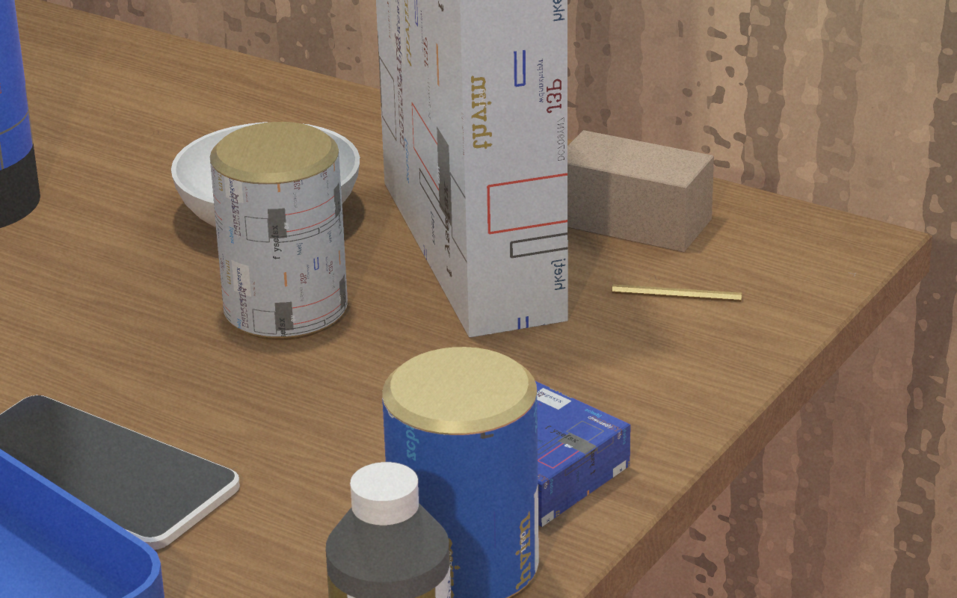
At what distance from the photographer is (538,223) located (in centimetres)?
130.9

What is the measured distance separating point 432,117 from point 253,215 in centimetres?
12.4

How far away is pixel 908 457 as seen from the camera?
5.627 feet

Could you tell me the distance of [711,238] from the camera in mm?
1432

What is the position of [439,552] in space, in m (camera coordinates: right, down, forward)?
(-0.018, 0.114, 1.020)

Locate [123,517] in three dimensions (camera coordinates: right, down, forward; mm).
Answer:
(-183, 112, 1173)

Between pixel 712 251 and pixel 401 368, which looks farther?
pixel 712 251

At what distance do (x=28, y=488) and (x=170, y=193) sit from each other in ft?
1.245

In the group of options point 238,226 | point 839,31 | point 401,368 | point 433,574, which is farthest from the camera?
point 839,31

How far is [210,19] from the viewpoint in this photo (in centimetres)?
191.5

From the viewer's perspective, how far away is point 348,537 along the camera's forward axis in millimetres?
1016

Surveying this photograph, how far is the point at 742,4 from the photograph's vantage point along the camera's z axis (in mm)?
1619

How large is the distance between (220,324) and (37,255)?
0.152 meters

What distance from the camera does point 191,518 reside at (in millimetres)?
1175

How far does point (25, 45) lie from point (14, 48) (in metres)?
0.287

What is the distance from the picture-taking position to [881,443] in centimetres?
172.4

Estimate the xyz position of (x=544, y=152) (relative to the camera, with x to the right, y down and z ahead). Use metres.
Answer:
(0.037, -0.083, 1.287)

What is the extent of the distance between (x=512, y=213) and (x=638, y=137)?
1.442ft

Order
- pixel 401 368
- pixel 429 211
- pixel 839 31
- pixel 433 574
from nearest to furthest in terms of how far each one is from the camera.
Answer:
pixel 433 574, pixel 401 368, pixel 429 211, pixel 839 31

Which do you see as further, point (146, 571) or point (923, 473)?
point (923, 473)

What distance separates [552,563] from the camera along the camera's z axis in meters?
1.146

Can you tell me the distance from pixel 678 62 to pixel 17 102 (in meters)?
0.497

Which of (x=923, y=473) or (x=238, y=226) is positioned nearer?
(x=238, y=226)
